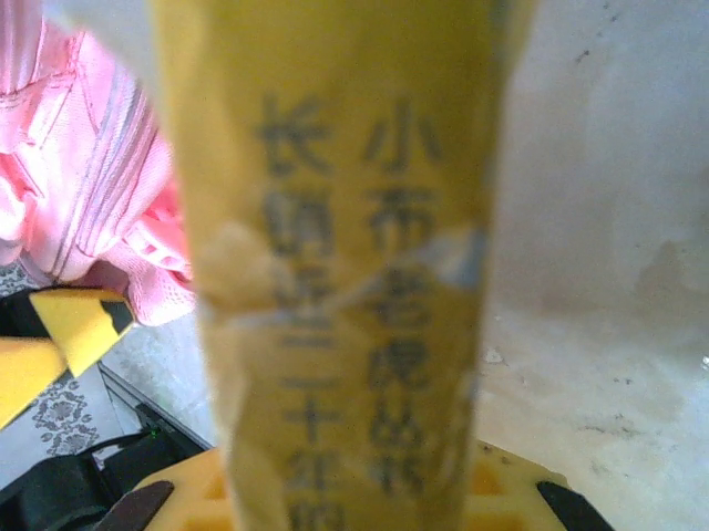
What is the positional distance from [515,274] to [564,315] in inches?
0.66

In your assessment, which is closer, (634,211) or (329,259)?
(329,259)

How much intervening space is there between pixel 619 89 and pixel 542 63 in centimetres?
1.8

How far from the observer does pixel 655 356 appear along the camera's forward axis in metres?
0.103

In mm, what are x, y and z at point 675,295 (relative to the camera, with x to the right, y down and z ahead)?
(72, 6, 96)

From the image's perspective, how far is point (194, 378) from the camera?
0.361 meters

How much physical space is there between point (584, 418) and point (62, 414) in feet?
2.580

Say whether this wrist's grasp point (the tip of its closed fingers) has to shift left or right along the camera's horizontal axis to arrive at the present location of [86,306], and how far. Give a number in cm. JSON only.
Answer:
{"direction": "left", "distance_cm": 16.3}

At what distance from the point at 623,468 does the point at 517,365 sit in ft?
0.122

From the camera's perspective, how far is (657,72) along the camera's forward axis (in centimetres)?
8.7

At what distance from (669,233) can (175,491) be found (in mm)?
107

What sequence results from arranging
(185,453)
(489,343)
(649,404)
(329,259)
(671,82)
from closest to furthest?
1. (329,259)
2. (671,82)
3. (649,404)
4. (489,343)
5. (185,453)

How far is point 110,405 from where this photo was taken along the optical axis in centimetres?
72.4

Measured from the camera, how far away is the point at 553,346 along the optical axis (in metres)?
0.121

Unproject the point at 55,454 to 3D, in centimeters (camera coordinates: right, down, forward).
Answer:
(-46.5, 28.7, 67.0)

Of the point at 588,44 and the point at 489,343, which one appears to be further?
the point at 489,343

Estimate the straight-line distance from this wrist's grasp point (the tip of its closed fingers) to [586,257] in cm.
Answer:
7.0

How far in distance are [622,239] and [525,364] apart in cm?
4.7

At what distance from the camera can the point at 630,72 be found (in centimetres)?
9.0

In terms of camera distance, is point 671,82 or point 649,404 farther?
point 649,404

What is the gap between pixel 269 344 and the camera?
52mm

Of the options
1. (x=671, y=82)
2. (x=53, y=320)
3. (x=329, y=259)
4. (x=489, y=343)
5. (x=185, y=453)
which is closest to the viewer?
(x=329, y=259)

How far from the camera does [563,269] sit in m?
0.113

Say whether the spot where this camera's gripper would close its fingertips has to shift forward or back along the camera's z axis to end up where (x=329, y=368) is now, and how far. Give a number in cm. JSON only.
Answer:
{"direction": "back", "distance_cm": 4.1}

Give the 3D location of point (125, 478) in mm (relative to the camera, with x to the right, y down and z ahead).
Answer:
(-226, 206, 426)

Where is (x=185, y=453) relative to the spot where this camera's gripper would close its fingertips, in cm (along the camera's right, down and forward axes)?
(-17.4, 15.2, 34.9)

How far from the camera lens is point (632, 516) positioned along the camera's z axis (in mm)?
120
